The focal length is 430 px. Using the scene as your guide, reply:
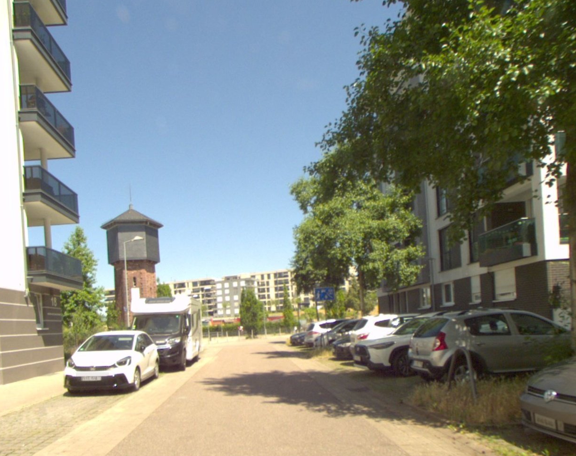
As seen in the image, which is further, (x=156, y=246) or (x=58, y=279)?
(x=156, y=246)

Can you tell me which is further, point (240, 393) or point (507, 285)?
point (507, 285)

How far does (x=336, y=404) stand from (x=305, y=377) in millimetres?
4161

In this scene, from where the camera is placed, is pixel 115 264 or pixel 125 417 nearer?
pixel 125 417

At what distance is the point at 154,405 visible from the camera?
853cm

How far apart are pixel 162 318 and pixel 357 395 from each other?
846cm

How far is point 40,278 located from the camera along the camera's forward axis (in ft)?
46.3

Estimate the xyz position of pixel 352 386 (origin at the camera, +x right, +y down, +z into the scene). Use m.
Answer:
(1.64, 4.02, 10.59)

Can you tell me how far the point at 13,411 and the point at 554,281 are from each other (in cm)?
1690

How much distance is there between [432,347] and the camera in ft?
28.7

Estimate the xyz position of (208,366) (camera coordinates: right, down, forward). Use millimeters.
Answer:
(-3220, 5519, 16427)

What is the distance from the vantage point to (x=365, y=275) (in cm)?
1849

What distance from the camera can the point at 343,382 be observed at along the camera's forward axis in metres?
11.2

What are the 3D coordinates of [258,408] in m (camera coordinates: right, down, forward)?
(-0.57, 3.51, 7.91)

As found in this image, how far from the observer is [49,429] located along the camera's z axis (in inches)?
255

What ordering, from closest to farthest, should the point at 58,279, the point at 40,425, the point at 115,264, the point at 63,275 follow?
1. the point at 40,425
2. the point at 58,279
3. the point at 63,275
4. the point at 115,264

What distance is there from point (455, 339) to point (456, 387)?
4.42ft

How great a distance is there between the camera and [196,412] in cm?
760

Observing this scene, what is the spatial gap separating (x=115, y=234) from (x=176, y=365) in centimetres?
4805

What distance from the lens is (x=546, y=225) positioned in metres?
16.0

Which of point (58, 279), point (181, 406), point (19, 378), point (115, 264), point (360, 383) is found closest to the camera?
point (181, 406)

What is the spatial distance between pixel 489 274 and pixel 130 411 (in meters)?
16.2

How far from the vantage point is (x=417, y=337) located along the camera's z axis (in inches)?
380
